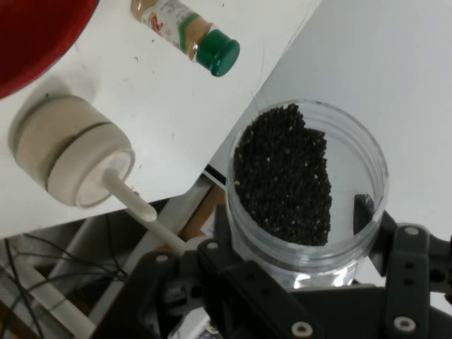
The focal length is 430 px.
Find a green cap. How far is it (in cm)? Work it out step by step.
Pixel: (219, 51)
Endpoints: (201, 42), (234, 64)
Apparent span = √((234 - 201)² + (64 - 42)²) = 40 px
Actual span ≈ 3.5 cm
Depth = focal length × actual span / apparent span = 430 × 3.5 / 40 = 37.6 cm
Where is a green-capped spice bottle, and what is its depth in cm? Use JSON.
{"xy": [195, 35], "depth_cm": 36.7}
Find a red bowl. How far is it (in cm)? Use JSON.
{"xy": [39, 30], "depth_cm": 25.8}
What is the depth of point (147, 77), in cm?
48.9
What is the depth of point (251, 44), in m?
0.69
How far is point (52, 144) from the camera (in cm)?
34.9
